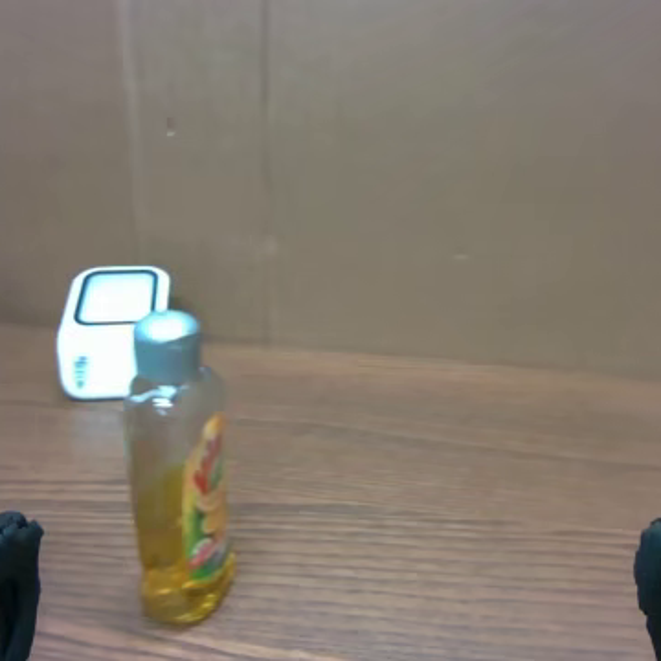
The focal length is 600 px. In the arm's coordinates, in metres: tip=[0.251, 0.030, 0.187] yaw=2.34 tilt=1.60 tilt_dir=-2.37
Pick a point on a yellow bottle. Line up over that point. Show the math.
Yellow bottle: pixel (177, 397)
Where the gripper would land: below the image
Error right in the image ≈ -0.082 m
Error up in the image ≈ 0.171 m
Image right, in the arm's axes = (cos(yaw), sin(yaw)) = (cos(2.34), sin(2.34)) = (-0.696, 0.718)
Image up, in the arm's axes = (-sin(yaw), cos(yaw)) = (-0.718, -0.696)
Move = error right · image right + error up · image up = -0.082 · (-0.696, 0.718) + 0.171 · (-0.718, -0.696) = (-0.066, -0.178) m
New position = tip + move = (0.251, 0.030) + (-0.066, -0.178) = (0.185, -0.148) m
Length of the move = √((-0.066)² + (-0.178)²) = 0.190 m
Lined up to begin with (within 0.02 m)? 0.190 ≥ 0.02, so no
